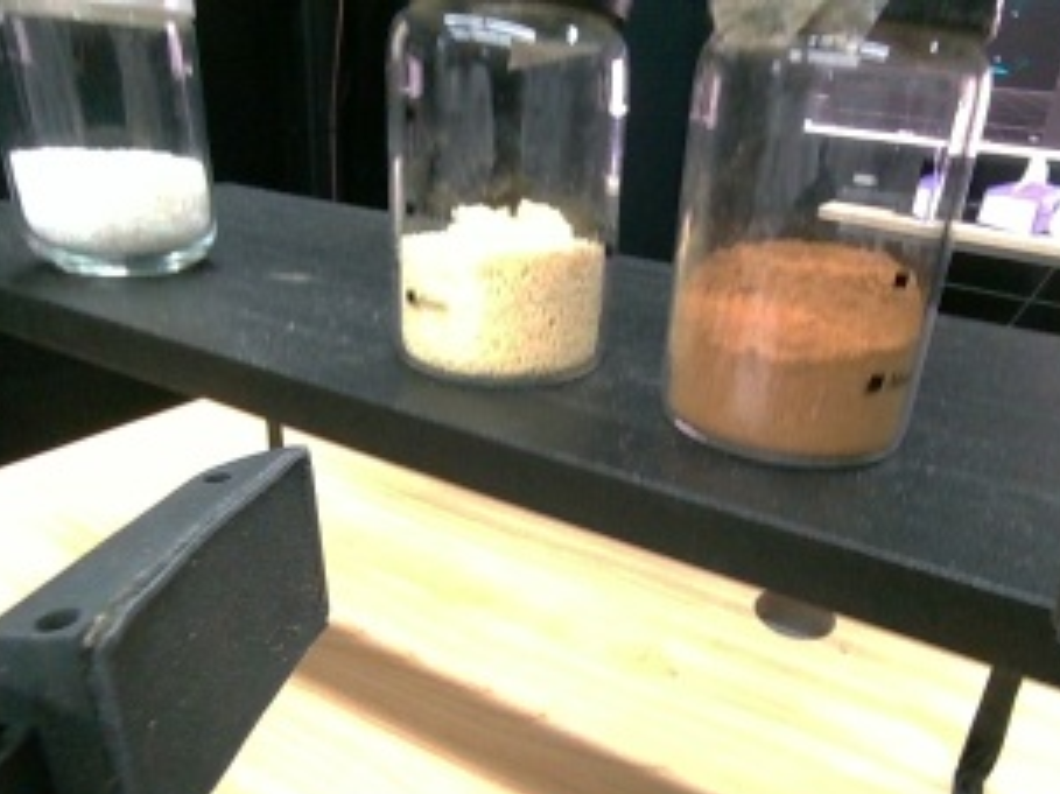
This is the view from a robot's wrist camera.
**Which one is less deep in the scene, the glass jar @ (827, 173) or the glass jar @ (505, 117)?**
the glass jar @ (827, 173)

